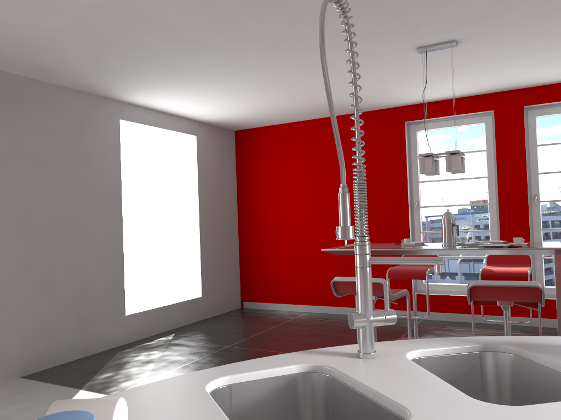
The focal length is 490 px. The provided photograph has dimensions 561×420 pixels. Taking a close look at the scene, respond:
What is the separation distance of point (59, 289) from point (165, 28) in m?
2.60

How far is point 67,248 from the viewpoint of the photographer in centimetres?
457

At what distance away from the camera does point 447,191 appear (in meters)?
5.82

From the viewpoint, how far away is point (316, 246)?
256 inches

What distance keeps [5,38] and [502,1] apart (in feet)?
11.1

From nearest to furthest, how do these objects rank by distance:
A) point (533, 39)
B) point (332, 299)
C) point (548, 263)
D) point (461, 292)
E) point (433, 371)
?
point (433, 371) < point (533, 39) < point (548, 263) < point (461, 292) < point (332, 299)

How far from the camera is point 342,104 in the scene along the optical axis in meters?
5.75

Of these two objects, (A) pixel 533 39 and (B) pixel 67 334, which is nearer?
(A) pixel 533 39

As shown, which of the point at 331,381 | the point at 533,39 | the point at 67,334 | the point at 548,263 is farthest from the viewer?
the point at 548,263

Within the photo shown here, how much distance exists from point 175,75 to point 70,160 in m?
1.31

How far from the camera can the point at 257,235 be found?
6955mm

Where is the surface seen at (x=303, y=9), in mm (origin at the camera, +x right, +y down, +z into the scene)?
(150, -1294, 3122)

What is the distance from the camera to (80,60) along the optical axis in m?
3.92

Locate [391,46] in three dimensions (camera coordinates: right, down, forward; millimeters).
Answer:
(881, -1303, 3860)

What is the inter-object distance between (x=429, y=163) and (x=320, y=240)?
2.88 metres

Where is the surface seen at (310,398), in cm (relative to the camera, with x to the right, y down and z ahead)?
(8, 47, 121)

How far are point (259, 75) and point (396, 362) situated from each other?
12.1ft

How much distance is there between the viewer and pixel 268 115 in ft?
20.3

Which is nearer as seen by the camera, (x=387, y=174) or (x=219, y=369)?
(x=219, y=369)

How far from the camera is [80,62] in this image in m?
3.96

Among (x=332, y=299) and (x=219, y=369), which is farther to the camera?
(x=332, y=299)

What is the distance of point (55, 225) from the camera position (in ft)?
14.7

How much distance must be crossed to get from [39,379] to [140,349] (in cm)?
104
